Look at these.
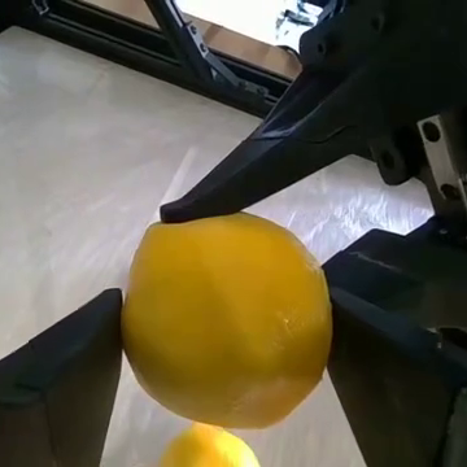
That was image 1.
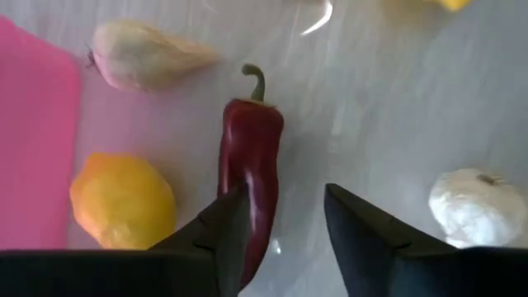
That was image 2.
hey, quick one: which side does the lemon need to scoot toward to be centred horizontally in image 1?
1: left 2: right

2: right

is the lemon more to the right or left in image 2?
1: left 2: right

1: left

